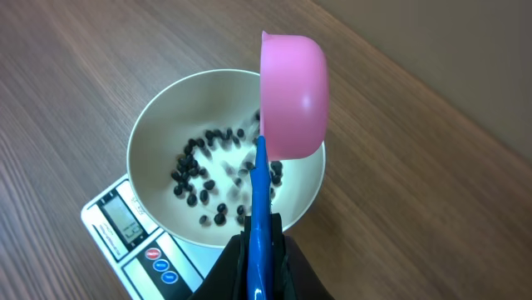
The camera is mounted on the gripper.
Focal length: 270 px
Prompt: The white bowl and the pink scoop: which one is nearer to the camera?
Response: the pink scoop

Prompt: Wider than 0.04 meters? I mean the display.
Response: nope

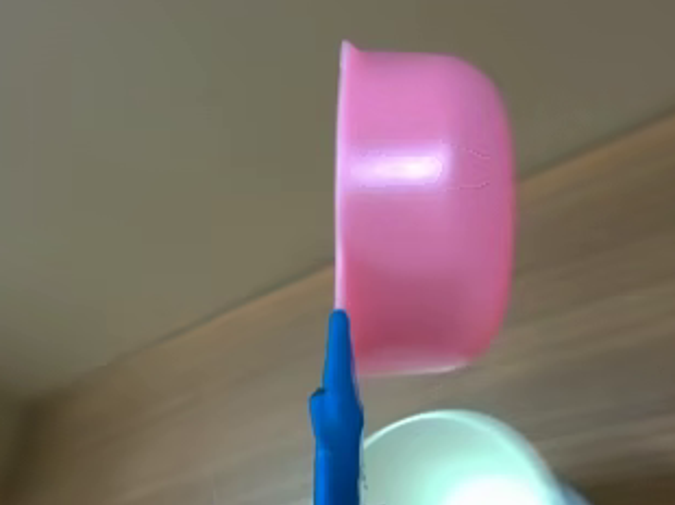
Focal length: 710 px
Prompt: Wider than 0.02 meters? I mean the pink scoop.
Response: yep

